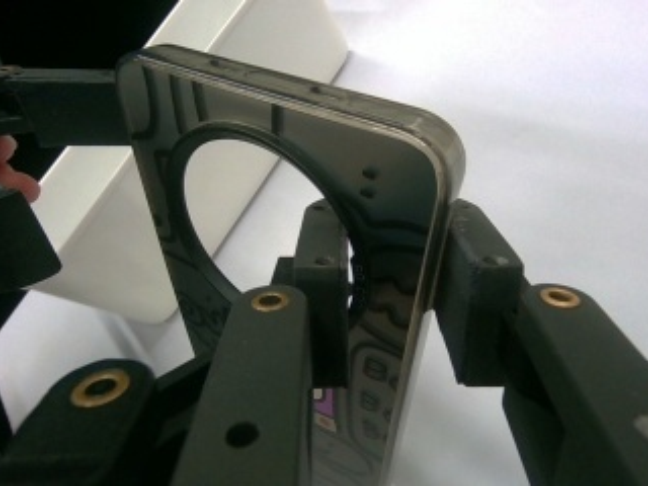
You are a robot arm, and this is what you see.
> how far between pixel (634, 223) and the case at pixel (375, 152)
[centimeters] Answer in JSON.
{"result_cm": 15.5}
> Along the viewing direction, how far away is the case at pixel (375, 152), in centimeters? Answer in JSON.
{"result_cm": 8.1}
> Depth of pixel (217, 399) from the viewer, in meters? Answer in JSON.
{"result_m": 0.054}
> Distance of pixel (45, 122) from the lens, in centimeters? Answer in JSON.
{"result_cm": 15.0}
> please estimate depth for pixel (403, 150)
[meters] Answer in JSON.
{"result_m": 0.078}
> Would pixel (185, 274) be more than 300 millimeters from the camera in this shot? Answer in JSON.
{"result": false}
